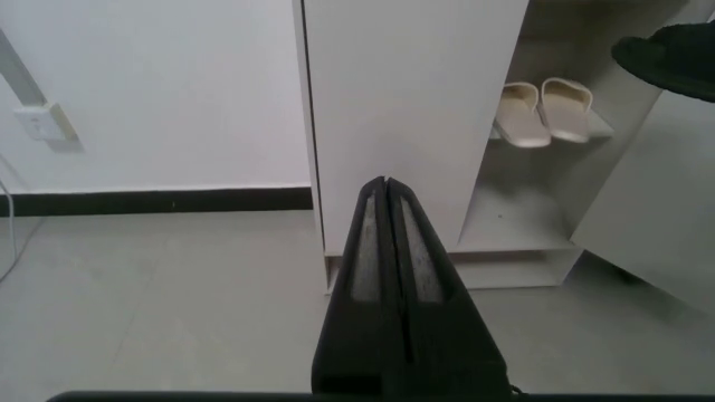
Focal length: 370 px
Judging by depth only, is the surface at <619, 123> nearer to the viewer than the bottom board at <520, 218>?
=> yes
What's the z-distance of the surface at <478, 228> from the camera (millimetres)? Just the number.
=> 716
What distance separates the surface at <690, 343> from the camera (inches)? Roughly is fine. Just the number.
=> 28
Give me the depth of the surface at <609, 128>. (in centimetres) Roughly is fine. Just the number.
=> 59
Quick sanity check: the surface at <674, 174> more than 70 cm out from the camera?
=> no
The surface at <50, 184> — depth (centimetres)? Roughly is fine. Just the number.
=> 86
